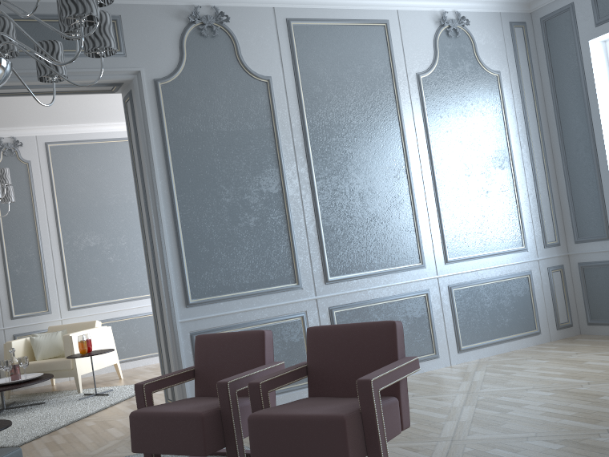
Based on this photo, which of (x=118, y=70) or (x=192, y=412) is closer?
(x=192, y=412)

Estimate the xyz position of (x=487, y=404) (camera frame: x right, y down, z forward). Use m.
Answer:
(1.00, 0.97, 3.94)

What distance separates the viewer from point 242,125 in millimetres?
4683

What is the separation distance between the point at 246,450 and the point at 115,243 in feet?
15.7

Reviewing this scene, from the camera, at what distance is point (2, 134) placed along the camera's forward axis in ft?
24.2

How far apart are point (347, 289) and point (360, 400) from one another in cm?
230

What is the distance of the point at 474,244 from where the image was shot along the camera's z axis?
18.0ft

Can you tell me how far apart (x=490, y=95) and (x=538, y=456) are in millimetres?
3444

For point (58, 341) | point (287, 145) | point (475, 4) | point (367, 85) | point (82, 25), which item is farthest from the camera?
point (58, 341)

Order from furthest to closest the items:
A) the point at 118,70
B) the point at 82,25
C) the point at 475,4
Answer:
the point at 475,4 > the point at 118,70 > the point at 82,25

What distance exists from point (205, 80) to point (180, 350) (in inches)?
68.3

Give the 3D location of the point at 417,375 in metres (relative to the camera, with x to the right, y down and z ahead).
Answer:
(0.79, 1.04, 5.06)

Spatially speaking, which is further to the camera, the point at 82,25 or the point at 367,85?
the point at 367,85

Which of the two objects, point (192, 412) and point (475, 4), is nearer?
point (192, 412)

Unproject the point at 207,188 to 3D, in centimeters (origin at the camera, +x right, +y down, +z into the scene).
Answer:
(-62, -26, 452)

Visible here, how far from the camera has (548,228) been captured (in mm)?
5849

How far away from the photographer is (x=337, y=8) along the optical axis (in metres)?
5.12

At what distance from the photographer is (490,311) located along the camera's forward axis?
5488 millimetres

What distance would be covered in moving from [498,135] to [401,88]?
37.6 inches

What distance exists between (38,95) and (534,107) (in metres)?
3.85

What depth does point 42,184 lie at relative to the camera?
7527 millimetres

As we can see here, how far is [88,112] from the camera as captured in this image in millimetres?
7259

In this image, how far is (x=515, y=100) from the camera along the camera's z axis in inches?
229
